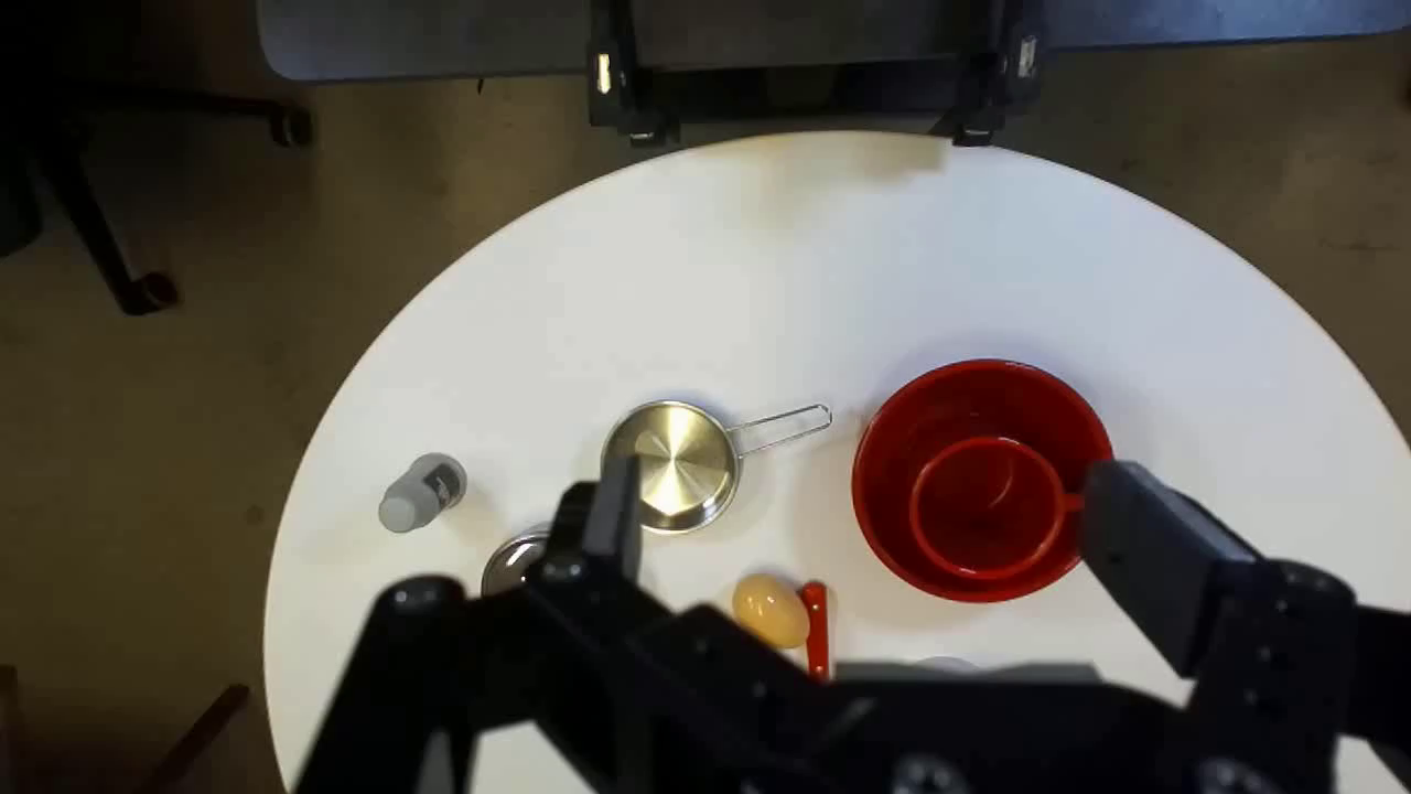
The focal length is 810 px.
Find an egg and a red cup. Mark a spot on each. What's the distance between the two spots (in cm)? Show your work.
Egg: at (766, 604), depth ≈ 57.9 cm
Red cup: at (992, 505), depth ≈ 56.6 cm
Difference across the image ≈ 17.3 cm
Depth difference = 57.9 − 56.6 = 1.3 cm
Distance = √(difference across the image² + depth difference²) = √(17.3² + 1.3²) = 17.3 cm
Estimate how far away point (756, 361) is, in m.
0.580
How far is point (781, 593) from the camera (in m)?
0.582
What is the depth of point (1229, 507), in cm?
56.0
